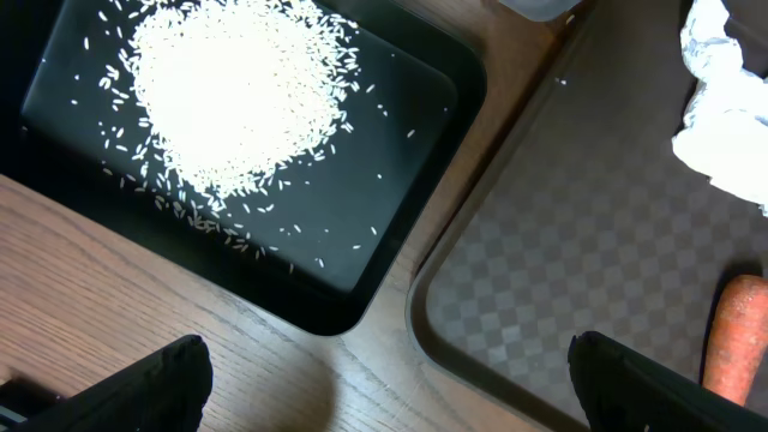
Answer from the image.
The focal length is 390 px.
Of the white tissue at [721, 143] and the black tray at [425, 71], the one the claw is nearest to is the black tray.
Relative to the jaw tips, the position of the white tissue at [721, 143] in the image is higher.
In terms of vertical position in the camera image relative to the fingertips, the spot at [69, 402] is further down.
